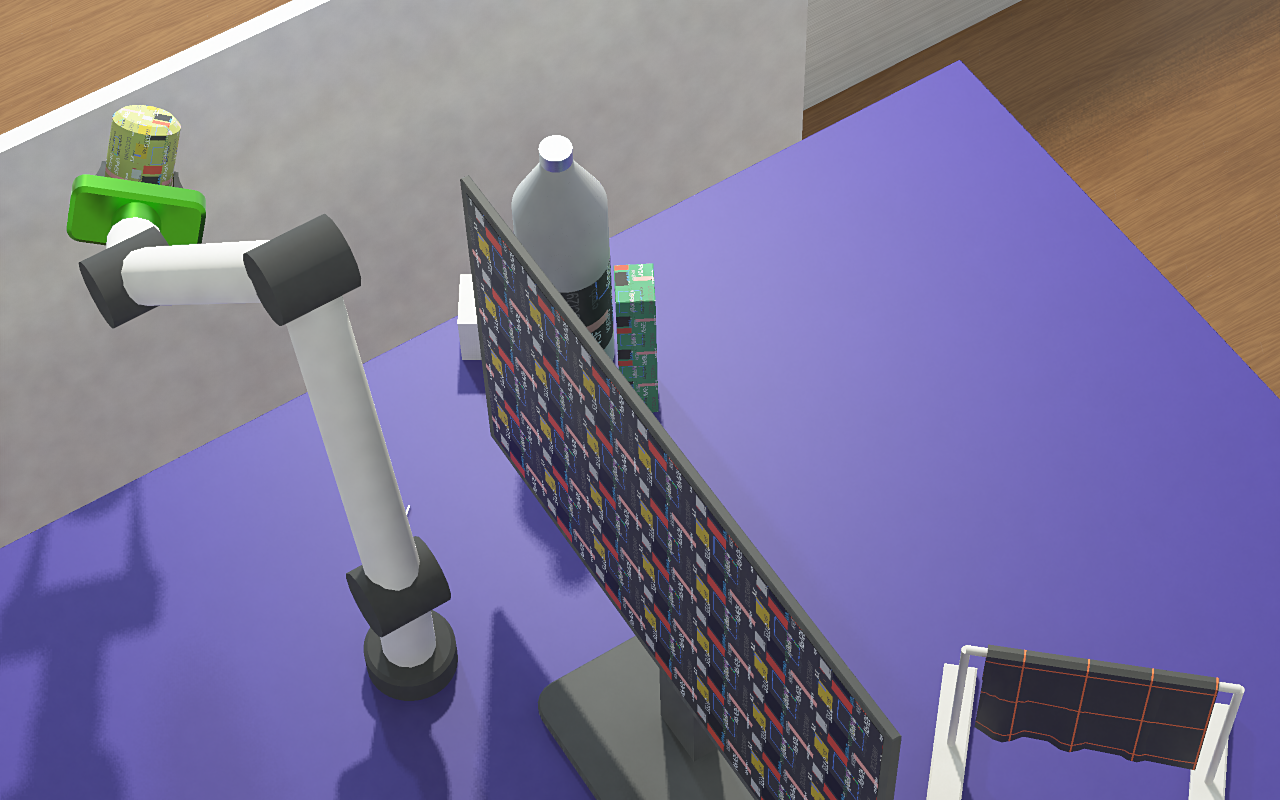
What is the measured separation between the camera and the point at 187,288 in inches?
85.40

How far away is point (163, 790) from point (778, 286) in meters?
0.787

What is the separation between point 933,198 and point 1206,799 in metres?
0.713

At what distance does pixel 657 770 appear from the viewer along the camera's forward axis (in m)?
2.377

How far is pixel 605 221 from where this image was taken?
8.067 ft

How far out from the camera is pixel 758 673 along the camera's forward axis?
204.6 centimetres

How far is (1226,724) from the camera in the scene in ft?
7.424

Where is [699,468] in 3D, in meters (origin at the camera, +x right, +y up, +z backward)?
(0.057, -0.065, -2.568)

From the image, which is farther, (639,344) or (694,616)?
(639,344)

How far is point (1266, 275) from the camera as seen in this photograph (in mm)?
3756

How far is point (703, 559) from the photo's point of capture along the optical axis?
2034mm

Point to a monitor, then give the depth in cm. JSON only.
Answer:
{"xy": [660, 578], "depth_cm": 216.3}

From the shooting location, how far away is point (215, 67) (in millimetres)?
2668

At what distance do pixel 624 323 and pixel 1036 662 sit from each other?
0.515m

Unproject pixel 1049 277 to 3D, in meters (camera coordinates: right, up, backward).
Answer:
(0.410, 0.123, -2.689)

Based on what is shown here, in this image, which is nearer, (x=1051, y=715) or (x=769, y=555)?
(x=1051, y=715)

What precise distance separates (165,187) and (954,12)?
1.857 m

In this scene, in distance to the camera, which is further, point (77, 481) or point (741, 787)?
point (77, 481)
